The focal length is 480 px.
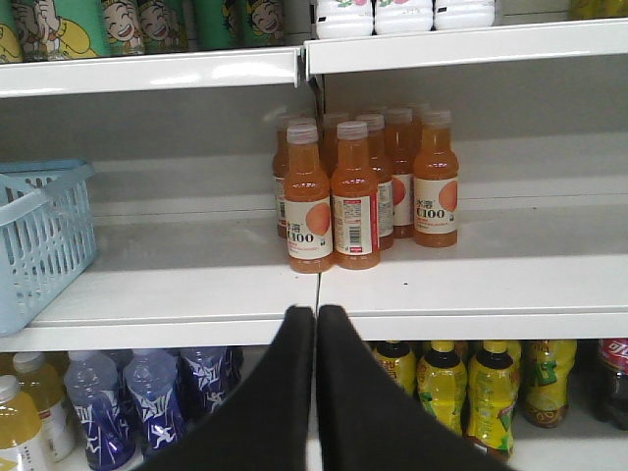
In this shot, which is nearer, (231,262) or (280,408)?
(280,408)

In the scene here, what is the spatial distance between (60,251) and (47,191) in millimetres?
94

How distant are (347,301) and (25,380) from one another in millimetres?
483

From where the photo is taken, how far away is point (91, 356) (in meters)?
0.693

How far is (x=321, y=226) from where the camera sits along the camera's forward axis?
0.644 meters

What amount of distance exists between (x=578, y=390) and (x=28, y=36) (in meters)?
0.944

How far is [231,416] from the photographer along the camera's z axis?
71 mm

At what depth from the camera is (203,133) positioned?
0.846 metres

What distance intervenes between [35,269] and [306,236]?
0.337 meters

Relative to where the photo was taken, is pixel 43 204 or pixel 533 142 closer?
pixel 43 204

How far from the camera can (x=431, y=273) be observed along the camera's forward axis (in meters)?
0.641

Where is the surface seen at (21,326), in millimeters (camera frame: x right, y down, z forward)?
(-338, 123, 569)

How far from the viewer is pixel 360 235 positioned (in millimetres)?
647

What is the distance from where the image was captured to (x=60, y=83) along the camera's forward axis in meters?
0.472

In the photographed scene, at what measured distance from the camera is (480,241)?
2.372 feet

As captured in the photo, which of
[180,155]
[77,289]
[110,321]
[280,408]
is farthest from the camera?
[180,155]

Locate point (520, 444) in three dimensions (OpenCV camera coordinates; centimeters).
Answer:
(31.4, 33.7, 73.0)

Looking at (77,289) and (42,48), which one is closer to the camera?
(42,48)

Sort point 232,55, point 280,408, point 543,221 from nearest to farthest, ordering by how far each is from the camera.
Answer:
point 280,408 → point 232,55 → point 543,221

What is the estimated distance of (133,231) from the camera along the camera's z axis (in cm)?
86.6

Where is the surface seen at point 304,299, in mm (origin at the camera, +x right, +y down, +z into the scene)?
(-9, 99, 601)

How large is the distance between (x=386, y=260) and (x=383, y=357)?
5.46 inches

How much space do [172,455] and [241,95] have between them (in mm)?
804
